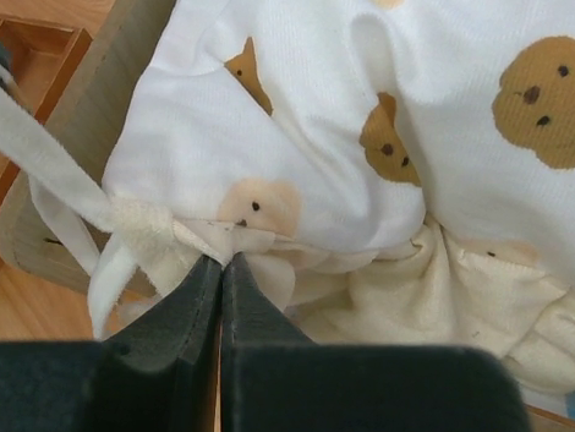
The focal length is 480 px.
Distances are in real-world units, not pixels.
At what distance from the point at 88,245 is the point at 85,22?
40.8cm

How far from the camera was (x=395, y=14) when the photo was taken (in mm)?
161

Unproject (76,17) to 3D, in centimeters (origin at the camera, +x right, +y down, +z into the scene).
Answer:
(-21.9, -20.6, 46.8)

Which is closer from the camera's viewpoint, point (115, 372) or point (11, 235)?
point (115, 372)

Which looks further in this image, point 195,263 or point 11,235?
point 11,235

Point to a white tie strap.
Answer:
[4,105]

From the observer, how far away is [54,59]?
448 millimetres

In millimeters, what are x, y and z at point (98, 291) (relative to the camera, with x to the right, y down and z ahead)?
(-61, 24, 149)

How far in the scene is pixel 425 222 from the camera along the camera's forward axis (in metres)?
0.187

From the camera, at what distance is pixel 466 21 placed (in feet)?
0.495

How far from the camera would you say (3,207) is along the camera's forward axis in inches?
9.09

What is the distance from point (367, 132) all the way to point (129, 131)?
0.273 ft

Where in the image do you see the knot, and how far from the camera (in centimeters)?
[144, 230], 13.7 centimeters

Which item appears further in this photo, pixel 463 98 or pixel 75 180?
pixel 463 98

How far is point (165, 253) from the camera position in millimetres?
140

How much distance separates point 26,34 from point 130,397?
49.6 centimetres

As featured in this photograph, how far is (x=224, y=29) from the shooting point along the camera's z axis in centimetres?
19.7

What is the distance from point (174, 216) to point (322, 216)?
4.9 centimetres

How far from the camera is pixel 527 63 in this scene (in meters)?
0.144
